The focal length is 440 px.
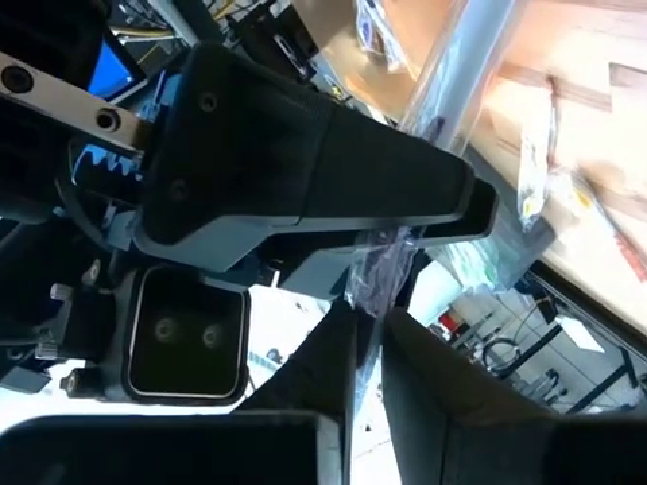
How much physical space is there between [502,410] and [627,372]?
354.9 centimetres

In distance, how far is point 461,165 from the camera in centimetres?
9.0

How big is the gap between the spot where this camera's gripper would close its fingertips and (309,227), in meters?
0.028

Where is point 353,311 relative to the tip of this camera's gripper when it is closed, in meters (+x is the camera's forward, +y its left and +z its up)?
(-0.008, 0.004, 0.004)

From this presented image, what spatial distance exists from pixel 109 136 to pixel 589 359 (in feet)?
12.386

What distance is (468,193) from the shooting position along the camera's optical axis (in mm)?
90

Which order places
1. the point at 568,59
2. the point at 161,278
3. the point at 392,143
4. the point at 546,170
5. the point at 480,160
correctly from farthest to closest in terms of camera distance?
the point at 480,160
the point at 546,170
the point at 568,59
the point at 161,278
the point at 392,143

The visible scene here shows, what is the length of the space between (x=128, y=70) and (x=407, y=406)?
2.481 feet

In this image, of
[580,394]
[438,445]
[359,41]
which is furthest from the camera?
[580,394]

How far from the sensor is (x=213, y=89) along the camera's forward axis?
11.1 centimetres

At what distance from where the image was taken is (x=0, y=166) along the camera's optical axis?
0.103 meters

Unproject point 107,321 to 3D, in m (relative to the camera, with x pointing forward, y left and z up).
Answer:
(0.144, 0.071, -0.026)

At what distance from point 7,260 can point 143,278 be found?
68mm

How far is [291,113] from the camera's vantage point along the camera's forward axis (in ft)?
0.352

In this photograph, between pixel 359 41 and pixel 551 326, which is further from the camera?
pixel 551 326

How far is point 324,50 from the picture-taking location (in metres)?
0.470

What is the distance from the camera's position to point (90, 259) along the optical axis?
18.1cm

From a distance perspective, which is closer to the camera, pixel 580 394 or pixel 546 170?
pixel 546 170

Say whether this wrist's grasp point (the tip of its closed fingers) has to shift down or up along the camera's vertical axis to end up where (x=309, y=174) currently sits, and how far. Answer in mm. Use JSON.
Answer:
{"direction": "up", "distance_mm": 36}

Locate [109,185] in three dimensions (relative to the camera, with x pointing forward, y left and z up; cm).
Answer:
(12.1, 5.9, 1.6)

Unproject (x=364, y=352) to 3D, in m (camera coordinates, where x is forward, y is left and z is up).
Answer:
(0.102, -0.010, -0.026)

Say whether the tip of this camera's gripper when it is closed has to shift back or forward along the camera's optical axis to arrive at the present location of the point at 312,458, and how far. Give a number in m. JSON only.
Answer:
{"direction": "back", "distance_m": 0.073}

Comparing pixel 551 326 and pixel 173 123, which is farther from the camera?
pixel 551 326

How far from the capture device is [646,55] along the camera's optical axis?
22.2cm

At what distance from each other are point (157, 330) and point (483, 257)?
45.0 cm

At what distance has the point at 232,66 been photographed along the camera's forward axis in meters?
0.113

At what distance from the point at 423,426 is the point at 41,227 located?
6.74 inches
